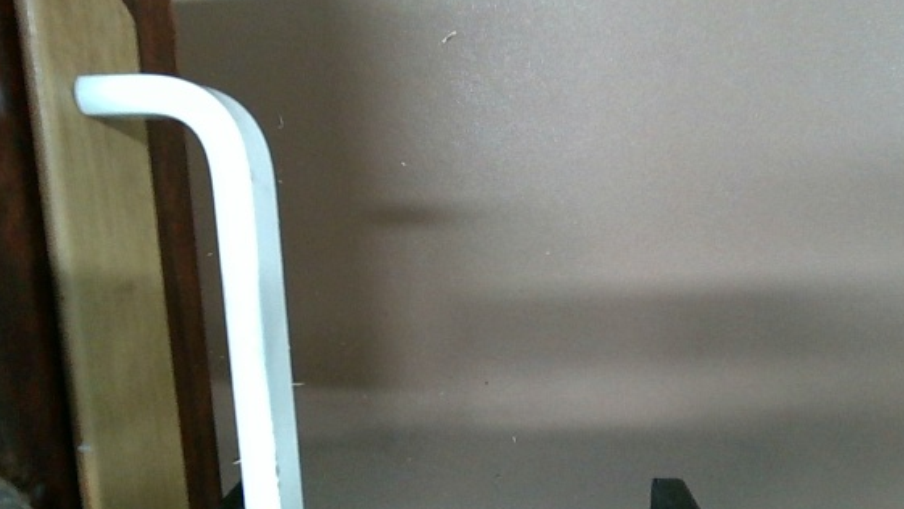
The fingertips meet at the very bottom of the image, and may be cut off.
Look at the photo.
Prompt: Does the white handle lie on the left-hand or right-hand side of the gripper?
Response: Left, that's it.

